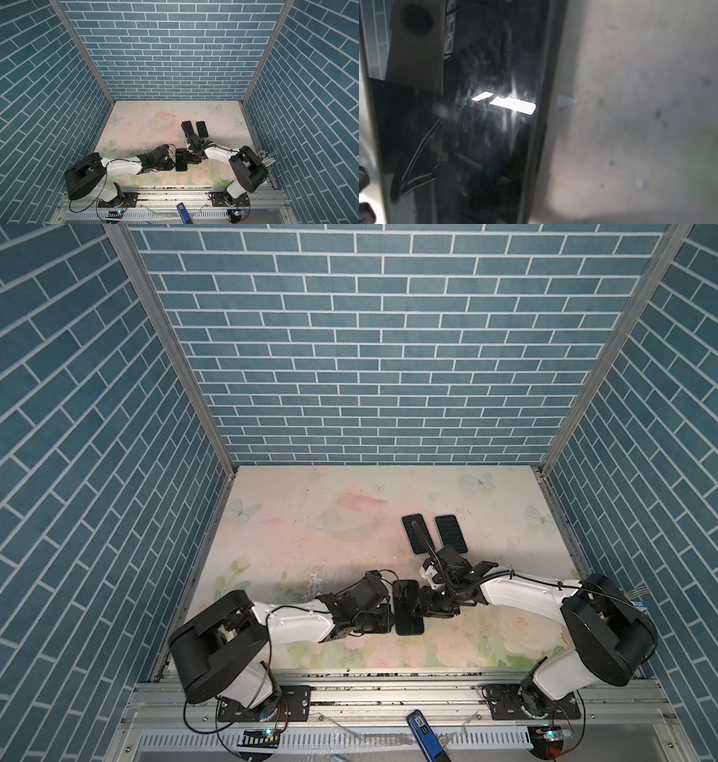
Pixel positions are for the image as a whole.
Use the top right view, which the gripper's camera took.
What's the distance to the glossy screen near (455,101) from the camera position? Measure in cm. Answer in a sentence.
The z-distance from the camera to the glossy screen near (455,101) is 8.5 centimeters.

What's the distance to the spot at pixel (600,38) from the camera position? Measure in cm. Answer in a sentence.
The z-distance from the camera to the spot at pixel (600,38) is 7.2 centimeters.

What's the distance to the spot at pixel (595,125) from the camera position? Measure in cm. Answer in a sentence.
The z-distance from the camera to the spot at pixel (595,125) is 8.1 centimeters.

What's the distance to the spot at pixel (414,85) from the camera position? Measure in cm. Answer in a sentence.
The z-distance from the camera to the spot at pixel (414,85) is 8.8 centimeters.

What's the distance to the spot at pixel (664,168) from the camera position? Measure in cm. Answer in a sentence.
The z-distance from the camera to the spot at pixel (664,168) is 7.9 centimeters.

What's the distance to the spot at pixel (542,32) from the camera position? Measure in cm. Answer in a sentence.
The z-distance from the camera to the spot at pixel (542,32) is 7.0 centimeters.

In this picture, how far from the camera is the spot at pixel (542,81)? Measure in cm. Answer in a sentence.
Seen from the camera, the spot at pixel (542,81) lies at a depth of 7.5 centimeters.

